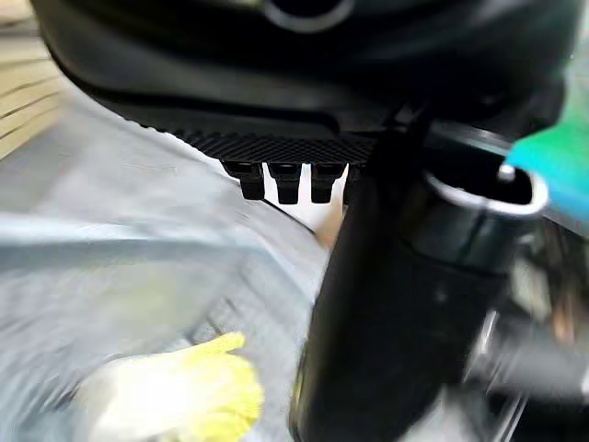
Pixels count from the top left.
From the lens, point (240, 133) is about 0.068 m away.
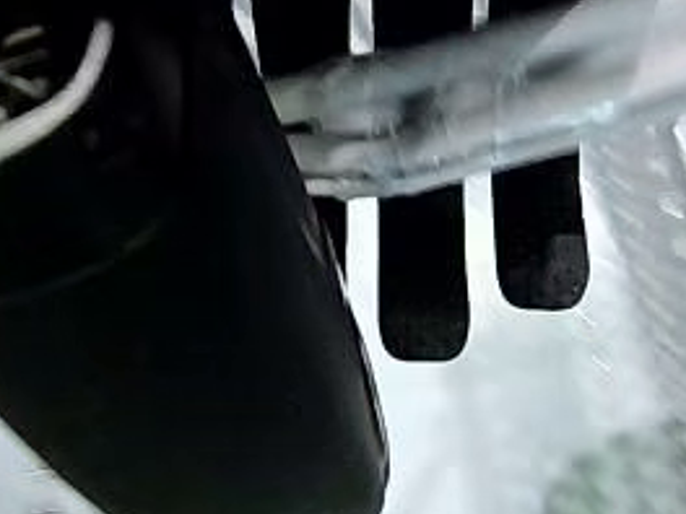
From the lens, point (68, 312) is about 0.060 m away.
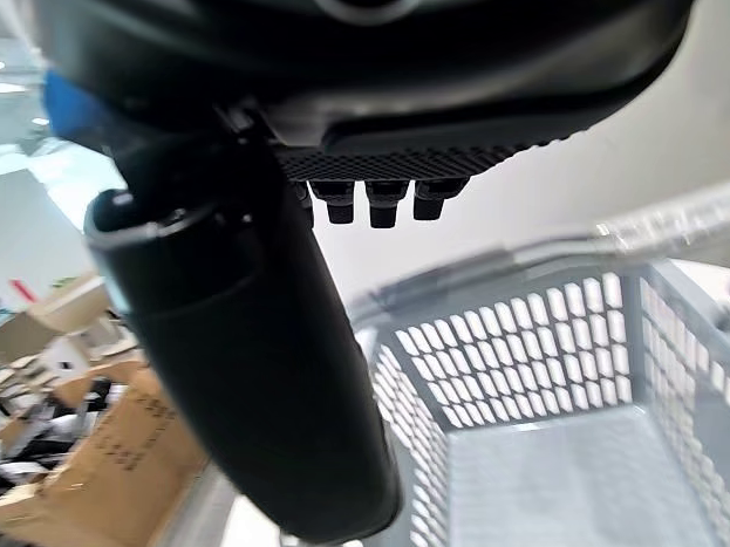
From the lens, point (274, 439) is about 0.062 m away.
